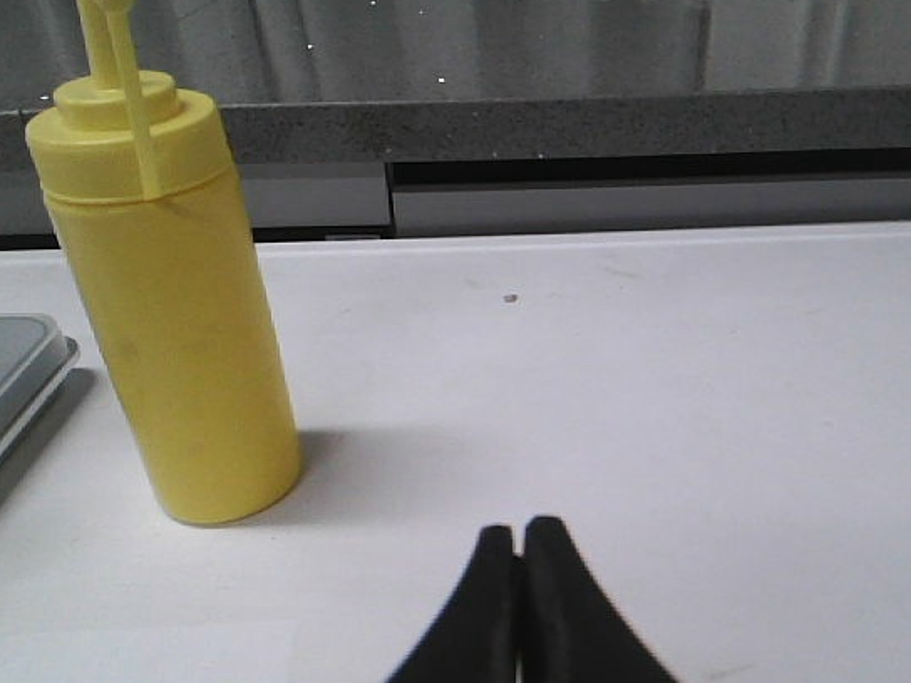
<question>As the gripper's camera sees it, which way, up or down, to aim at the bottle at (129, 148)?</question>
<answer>up</answer>
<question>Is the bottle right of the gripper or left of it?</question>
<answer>left</answer>
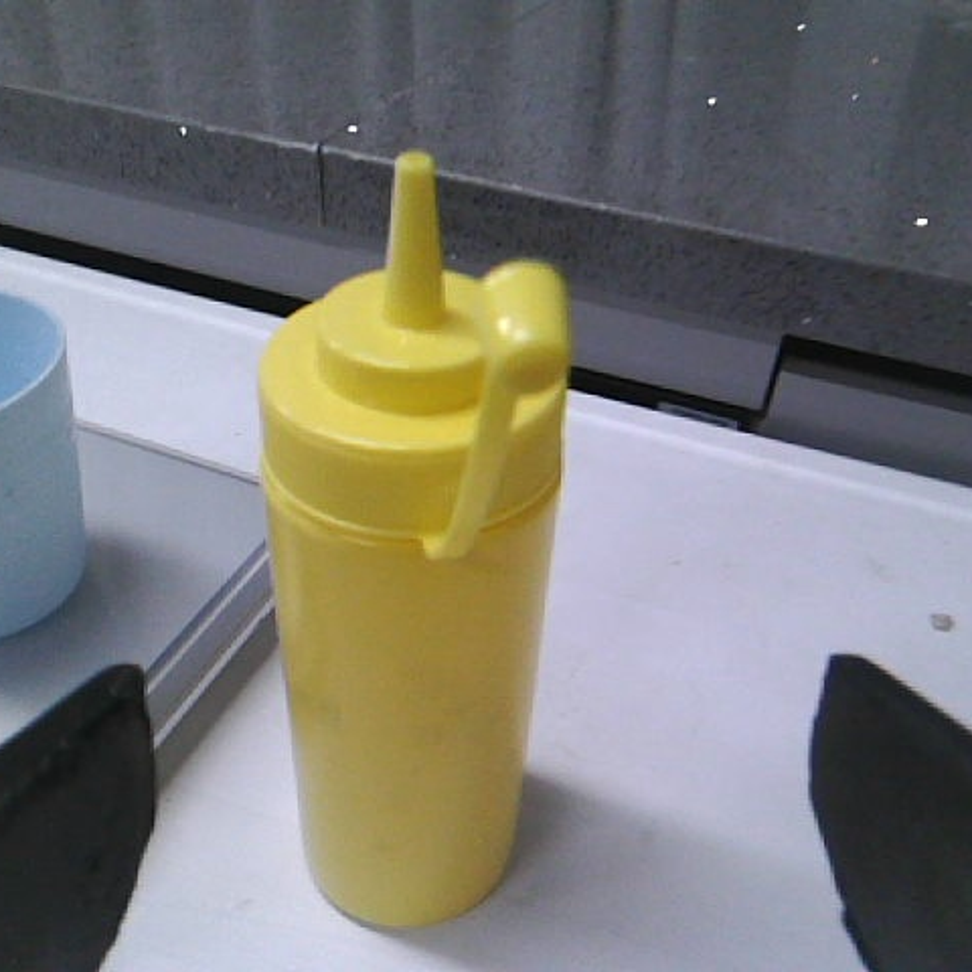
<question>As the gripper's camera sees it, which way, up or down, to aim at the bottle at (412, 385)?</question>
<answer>up</answer>
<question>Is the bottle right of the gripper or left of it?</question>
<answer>left</answer>
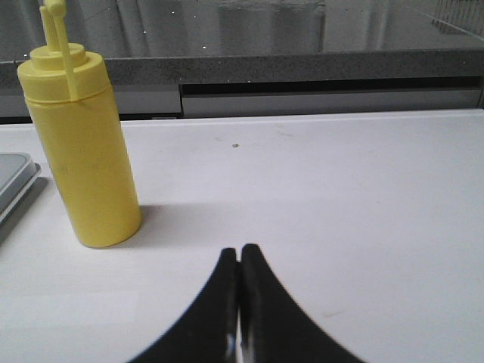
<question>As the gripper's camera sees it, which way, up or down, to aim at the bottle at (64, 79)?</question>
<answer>up</answer>
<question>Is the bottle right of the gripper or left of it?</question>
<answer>left</answer>
